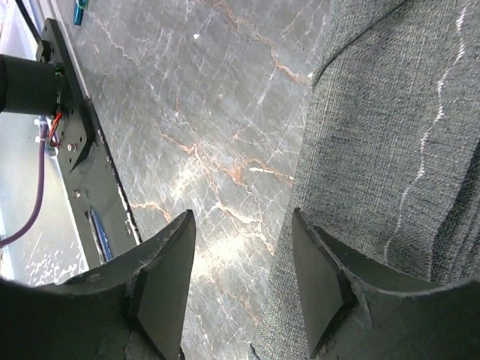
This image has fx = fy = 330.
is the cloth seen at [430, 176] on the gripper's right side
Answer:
Yep.
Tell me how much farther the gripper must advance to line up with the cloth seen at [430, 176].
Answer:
Approx. 0.2 in.
